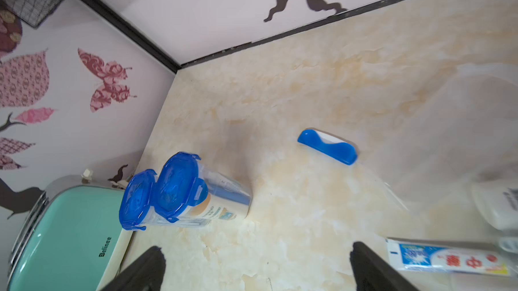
the toothpaste tube height off gripper centerline, wrist view:
Down 0.099 m.
gripper tip distance to the folded blue-and-white toothbrush:
0.251 m.
TCP to the toothpaste tube along tool axis:
0.069 m.
the toothpaste tube left/right from fingers:
Right 0.194 m.
